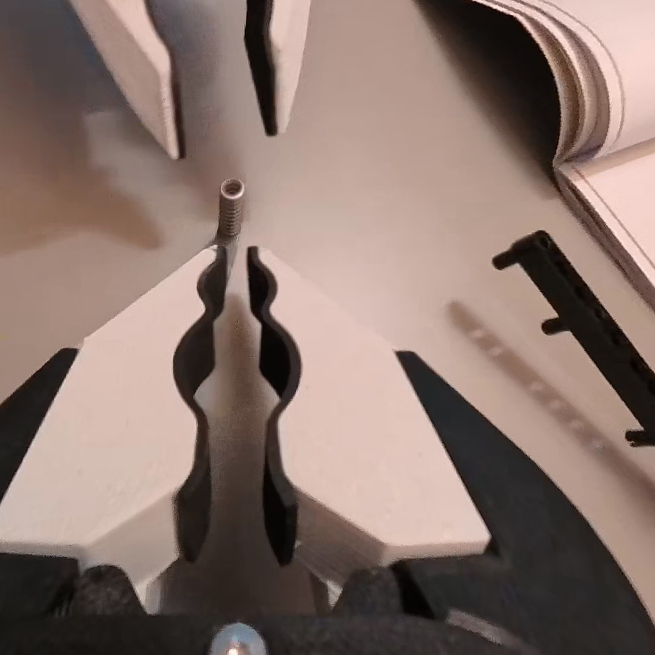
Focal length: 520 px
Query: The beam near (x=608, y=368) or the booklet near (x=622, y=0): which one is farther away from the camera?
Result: the booklet
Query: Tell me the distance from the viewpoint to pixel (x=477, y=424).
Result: 8.6 cm
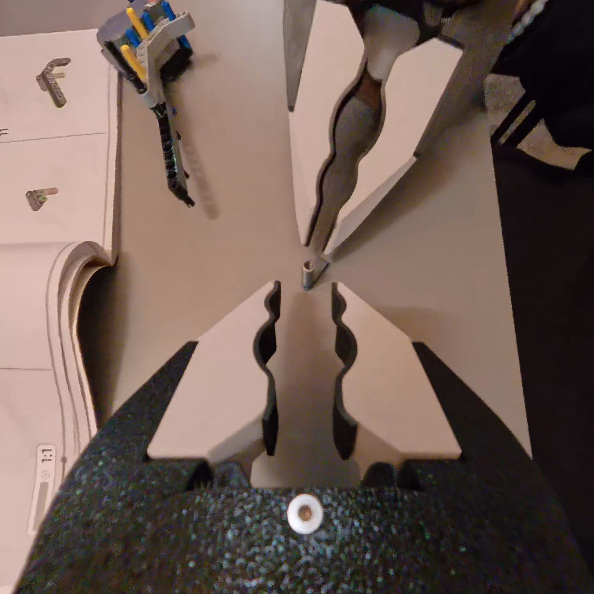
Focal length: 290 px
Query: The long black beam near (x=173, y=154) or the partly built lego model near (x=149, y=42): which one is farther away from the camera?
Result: the partly built lego model
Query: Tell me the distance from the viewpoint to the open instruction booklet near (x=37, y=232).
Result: 19.7 cm
